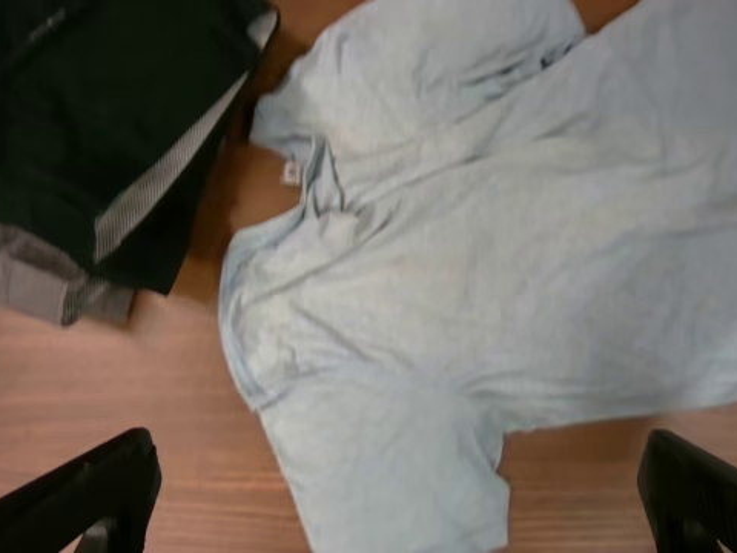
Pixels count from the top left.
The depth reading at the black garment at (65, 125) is 13 inches.
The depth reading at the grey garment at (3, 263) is 13 inches.
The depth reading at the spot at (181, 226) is 15 inches.
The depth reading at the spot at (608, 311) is 17 inches.
